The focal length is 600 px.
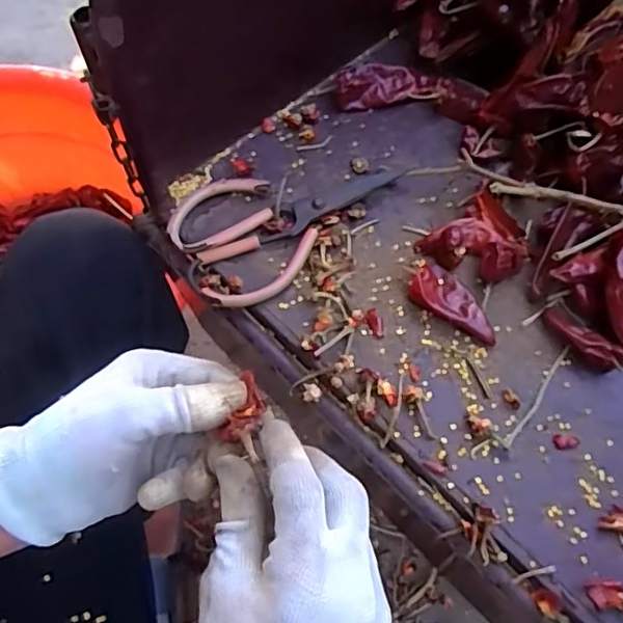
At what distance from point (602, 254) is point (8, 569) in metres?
0.479

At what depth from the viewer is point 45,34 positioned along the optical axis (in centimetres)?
121.4

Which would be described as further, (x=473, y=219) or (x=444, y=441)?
(x=473, y=219)

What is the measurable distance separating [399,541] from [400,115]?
52.0 cm

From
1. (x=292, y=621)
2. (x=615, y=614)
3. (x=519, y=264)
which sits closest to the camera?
(x=292, y=621)

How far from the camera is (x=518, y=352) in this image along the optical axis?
16.91 inches

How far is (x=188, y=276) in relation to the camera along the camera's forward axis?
46.0 centimetres

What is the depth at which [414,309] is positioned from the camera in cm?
44.5

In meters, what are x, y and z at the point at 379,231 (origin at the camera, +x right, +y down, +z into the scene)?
(0.054, -0.064, 0.478)

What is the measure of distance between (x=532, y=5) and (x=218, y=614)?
0.477m

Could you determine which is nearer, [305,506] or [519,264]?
[305,506]

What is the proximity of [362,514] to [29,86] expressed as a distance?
33.00 inches

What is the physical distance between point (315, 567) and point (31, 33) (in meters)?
1.294

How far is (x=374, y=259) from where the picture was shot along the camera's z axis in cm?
46.5

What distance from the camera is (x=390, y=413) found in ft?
1.315

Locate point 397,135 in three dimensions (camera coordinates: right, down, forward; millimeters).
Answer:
(75, -154, 524)

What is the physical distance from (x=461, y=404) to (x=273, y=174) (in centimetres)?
24.1

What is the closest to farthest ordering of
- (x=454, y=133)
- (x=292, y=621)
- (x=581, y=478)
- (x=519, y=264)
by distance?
(x=292, y=621) → (x=581, y=478) → (x=519, y=264) → (x=454, y=133)

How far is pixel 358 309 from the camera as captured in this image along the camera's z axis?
0.440 meters

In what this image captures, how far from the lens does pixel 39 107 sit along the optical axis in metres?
0.882

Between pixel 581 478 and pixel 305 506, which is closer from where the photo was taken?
pixel 305 506

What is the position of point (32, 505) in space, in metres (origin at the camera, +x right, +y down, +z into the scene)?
(-0.135, 0.093, 0.288)

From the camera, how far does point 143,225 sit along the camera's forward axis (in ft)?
1.591
